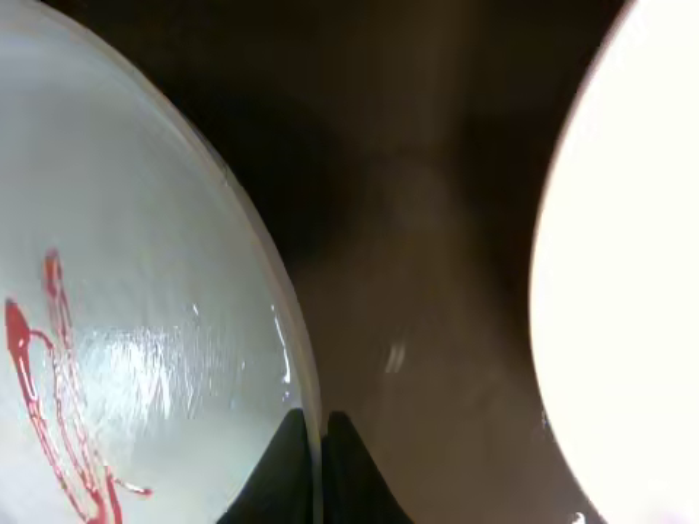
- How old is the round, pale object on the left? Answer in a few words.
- Can't tell from the photo.
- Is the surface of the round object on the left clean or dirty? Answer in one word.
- Dirty
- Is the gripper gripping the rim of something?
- Yes, the rim of the pale round object on the left is between the gripper's dark jaws.
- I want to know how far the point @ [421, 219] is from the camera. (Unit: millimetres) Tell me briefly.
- The camera is separated from the point @ [421, 219] by 132 mm.
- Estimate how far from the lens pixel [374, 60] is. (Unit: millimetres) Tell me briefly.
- Pixel [374, 60] has a depth from the camera of 128 mm.
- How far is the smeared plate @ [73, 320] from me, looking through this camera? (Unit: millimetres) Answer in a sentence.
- The smeared plate @ [73, 320] appears at a camera distance of 126 mm.
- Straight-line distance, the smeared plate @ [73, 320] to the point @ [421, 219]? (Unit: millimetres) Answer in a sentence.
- The real-world distance between the smeared plate @ [73, 320] and the point @ [421, 219] is approximately 101 mm.
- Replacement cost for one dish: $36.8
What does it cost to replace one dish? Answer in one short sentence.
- Replacing one dish costs $36.8.
